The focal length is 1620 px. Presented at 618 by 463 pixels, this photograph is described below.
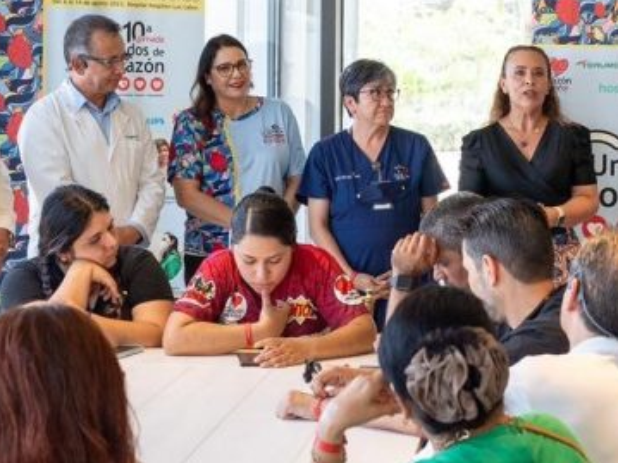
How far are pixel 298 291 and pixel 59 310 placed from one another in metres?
2.61

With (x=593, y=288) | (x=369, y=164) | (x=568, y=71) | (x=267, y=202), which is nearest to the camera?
(x=593, y=288)

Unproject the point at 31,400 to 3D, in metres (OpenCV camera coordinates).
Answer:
(-0.33, 0.20, 1.98)

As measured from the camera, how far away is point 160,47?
755 centimetres

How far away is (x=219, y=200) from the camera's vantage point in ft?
21.9

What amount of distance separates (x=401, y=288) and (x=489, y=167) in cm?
169

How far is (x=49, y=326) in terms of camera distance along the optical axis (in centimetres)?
201

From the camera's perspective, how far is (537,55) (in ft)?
20.2

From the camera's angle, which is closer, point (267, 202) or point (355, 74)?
point (267, 202)

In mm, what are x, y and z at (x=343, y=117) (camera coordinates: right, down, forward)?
(170, -559, 7991)

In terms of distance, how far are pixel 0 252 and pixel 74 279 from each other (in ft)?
4.65

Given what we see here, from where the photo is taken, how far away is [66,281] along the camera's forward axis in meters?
4.62

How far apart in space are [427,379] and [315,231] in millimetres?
3826

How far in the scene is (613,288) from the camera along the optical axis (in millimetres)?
2906

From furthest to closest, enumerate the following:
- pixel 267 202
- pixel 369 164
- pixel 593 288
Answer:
pixel 369 164, pixel 267 202, pixel 593 288

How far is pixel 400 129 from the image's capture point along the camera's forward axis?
6077mm

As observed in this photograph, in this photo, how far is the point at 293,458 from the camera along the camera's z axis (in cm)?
314

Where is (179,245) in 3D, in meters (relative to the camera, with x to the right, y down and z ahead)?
(-0.60, 0.06, 7.68)

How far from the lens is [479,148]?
20.2 ft

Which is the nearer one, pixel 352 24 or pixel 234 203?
pixel 234 203

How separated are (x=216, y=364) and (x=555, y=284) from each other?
101cm

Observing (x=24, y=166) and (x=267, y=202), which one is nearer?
(x=267, y=202)

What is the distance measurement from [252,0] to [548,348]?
493cm
